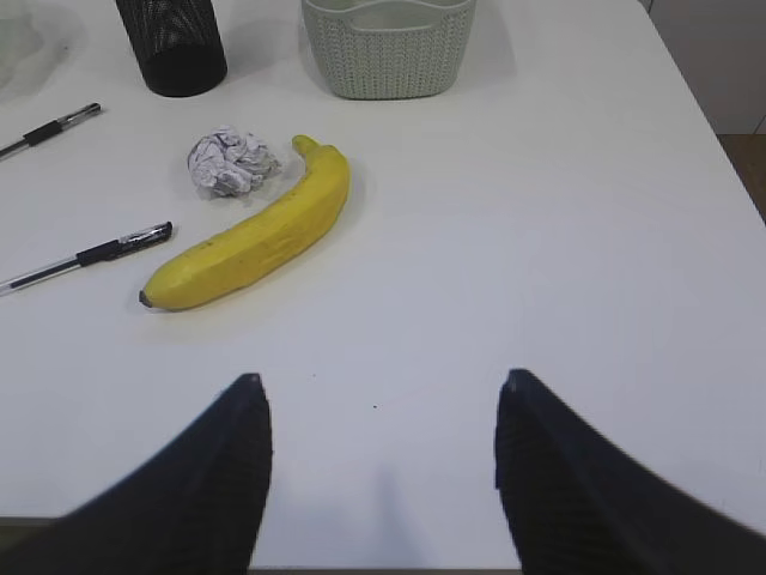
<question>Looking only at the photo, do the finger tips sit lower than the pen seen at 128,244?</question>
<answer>yes</answer>
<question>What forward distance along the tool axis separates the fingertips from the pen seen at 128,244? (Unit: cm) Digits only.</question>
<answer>30.3</answer>
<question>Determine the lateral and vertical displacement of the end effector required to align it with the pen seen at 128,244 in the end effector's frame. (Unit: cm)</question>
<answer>left: 17.7 / down: 9.2</answer>
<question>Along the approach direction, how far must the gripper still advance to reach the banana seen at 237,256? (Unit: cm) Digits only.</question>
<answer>26.0</answer>
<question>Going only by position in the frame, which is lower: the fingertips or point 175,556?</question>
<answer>point 175,556</answer>
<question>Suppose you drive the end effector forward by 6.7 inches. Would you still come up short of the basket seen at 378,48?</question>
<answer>yes</answer>
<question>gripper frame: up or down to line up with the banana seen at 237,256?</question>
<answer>down</answer>
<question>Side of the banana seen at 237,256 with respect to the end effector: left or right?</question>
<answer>left</answer>
